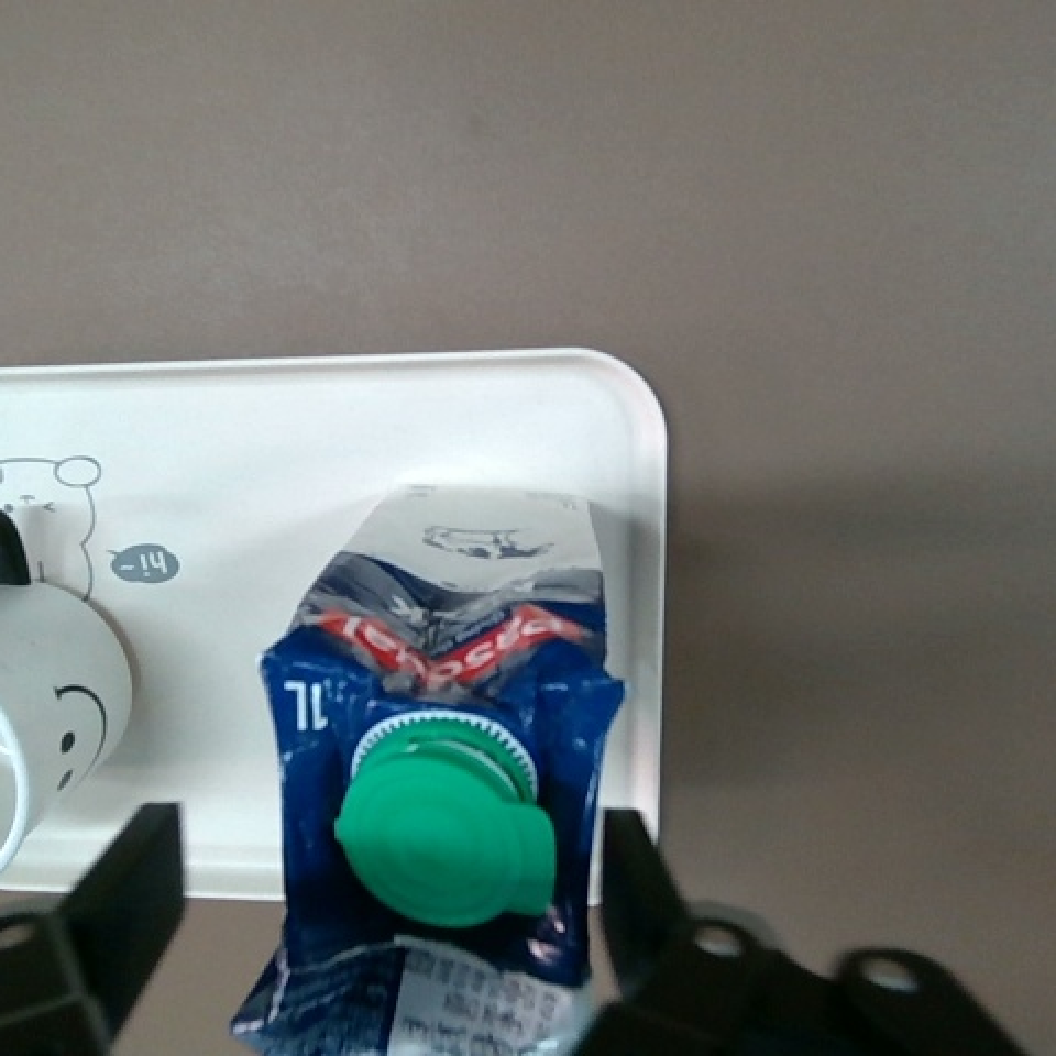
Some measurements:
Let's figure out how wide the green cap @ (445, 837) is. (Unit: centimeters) Close to 3.4 cm.
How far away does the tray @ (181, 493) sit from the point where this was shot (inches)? Around 13.1 in.
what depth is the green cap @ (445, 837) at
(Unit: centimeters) I'd estimate 14.1 cm.
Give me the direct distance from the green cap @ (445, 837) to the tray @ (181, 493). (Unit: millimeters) I get 227 mm.
